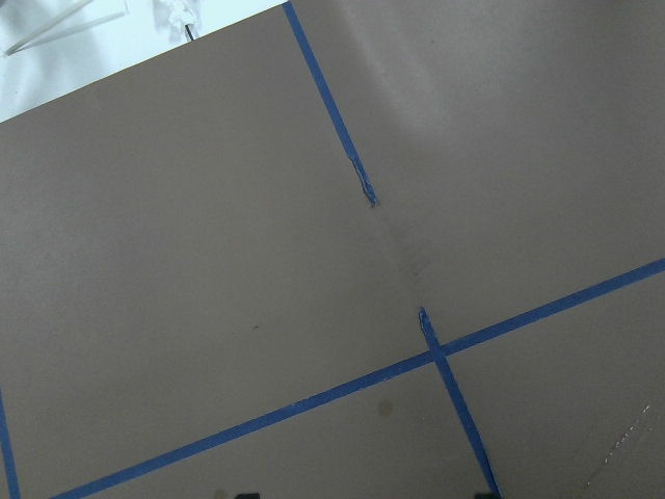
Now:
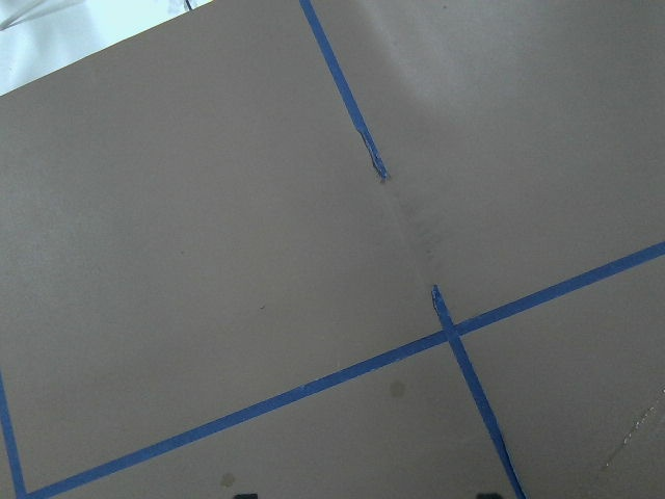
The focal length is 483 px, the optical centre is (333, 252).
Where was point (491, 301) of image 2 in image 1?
[476, 323]
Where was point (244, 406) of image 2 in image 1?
[237, 424]
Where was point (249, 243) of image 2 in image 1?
[244, 265]
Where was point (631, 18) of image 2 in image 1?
[609, 53]
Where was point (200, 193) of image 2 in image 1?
[197, 216]
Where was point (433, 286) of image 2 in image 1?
[420, 308]
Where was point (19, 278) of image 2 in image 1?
[20, 296]
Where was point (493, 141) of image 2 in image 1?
[478, 169]
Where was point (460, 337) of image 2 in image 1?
[446, 357]
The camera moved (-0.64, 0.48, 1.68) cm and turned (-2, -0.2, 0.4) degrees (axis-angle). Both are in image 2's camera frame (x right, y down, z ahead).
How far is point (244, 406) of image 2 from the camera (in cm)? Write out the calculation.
Same point in image 1: (237, 424)
Lens distortion: small
With the camera's turn undone = (237, 424) rotated by (2, 0.2, -0.4) degrees = (241, 406)
Parallax in x = 241 - 244 = -3 px, too small to triangulate
Estimated depth ≈ 41.5 cm
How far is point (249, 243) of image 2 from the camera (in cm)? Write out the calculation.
Same point in image 1: (244, 265)
Lens distortion: small
With the camera's turn undone = (244, 265) rotated by (2, 0.2, -0.4) degrees = (246, 249)
Parallax in y = 249 - 243 = 6 px, too small to triangulate
Estimated depth ≈ 44.4 cm
